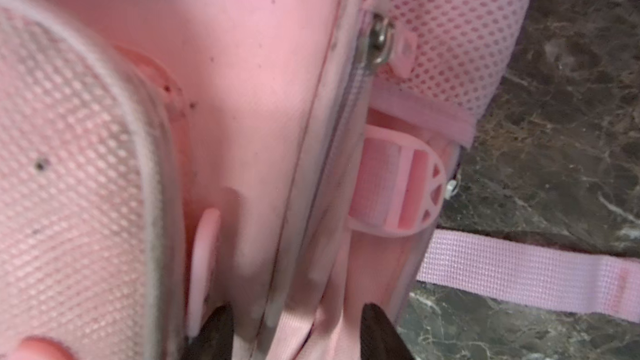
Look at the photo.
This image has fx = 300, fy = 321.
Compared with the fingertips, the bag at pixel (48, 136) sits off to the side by 0.05 m to the left.
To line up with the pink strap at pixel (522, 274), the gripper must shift right.
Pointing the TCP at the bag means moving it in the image up.
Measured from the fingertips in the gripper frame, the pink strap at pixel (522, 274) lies 0.11 m to the right, 0.03 m down and 0.04 m forward.
